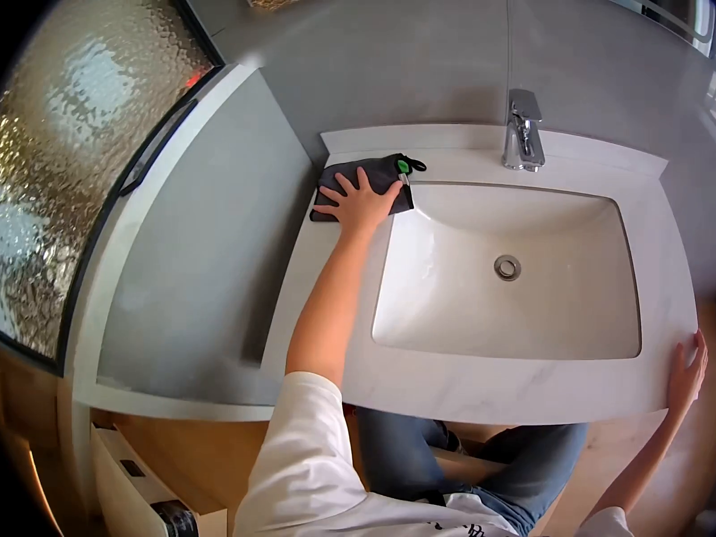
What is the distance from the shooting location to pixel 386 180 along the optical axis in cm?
48.2

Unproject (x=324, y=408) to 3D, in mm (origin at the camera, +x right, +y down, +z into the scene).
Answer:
(-36, 140, 250)

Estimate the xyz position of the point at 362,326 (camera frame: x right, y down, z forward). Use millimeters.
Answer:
(6, 84, 398)

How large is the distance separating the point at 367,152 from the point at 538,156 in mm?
342

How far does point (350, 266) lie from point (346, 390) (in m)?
0.175

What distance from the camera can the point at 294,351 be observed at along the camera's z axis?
31.3cm

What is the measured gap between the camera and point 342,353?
1.108 feet

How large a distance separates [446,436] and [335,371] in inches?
24.03

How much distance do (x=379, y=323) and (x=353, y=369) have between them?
0.082 m

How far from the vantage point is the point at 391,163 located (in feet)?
1.644

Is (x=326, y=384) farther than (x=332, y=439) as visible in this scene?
Yes

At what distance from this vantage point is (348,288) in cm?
37.2

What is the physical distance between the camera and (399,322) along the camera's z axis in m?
0.413

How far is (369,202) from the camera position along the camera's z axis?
45.1 centimetres

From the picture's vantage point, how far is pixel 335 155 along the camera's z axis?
0.573 m

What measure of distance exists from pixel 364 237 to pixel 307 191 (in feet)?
0.723

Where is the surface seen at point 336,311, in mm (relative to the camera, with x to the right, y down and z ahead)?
(-28, 55, 352)

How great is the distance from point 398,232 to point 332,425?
0.331 metres

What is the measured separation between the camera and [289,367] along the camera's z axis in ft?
0.991
